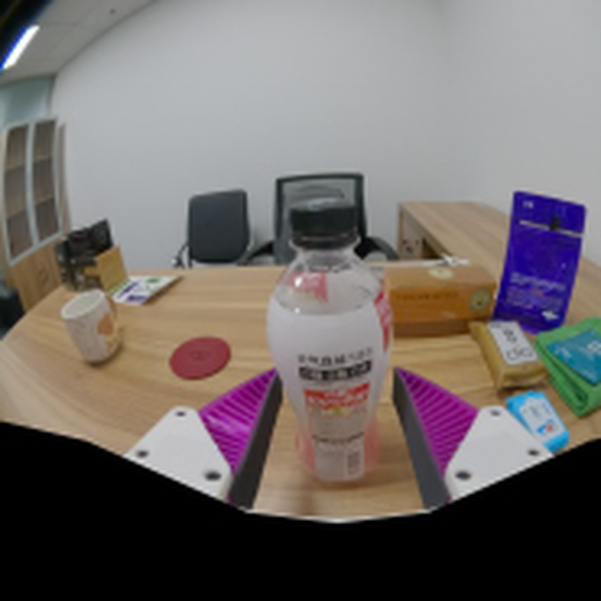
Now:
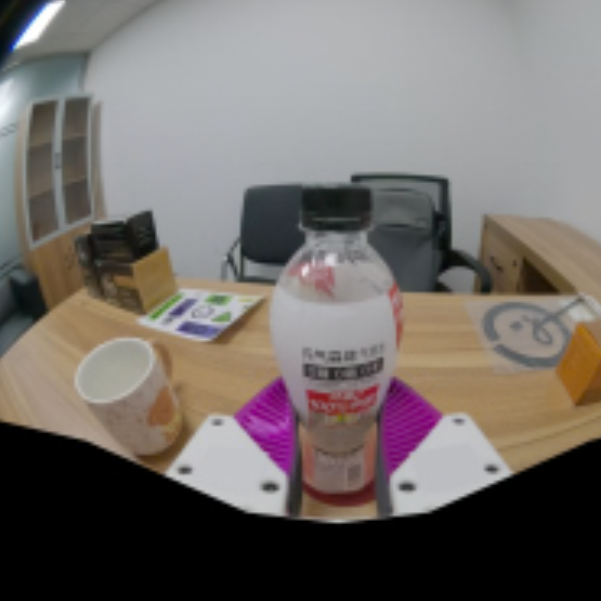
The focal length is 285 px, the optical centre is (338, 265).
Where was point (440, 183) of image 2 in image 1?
[355, 179]
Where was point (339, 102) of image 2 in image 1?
[269, 113]
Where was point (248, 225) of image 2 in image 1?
[193, 230]
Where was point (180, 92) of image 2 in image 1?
[133, 112]
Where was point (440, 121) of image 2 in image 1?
[361, 122]
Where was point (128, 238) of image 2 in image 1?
[92, 240]
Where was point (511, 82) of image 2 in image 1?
[433, 78]
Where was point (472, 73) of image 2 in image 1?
[393, 73]
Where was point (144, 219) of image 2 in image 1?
[102, 225]
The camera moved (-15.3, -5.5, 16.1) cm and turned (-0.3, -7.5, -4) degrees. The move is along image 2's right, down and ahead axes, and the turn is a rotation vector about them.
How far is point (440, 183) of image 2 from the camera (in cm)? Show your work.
In image 1: (355, 179)
Lens distortion: too large to triangulate
Estimated depth ≈ 110.5 cm
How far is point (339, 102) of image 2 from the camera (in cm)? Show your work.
In image 1: (269, 113)
Lens distortion: too large to triangulate
Estimated depth ≈ 133.6 cm
